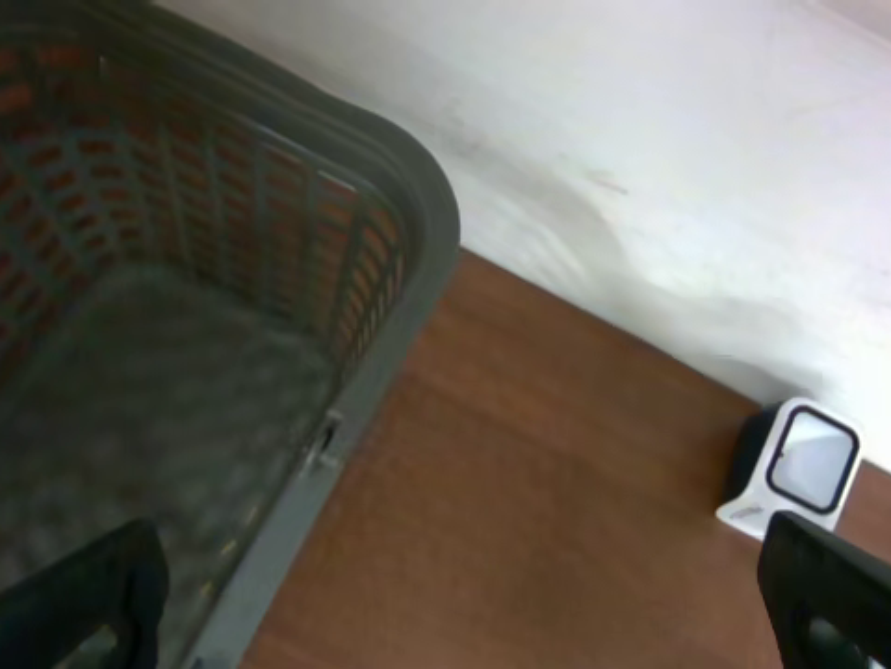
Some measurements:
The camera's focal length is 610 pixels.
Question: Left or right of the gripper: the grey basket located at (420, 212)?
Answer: Left, judging by the image.

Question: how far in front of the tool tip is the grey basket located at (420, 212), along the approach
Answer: Around 9.3 inches forward.

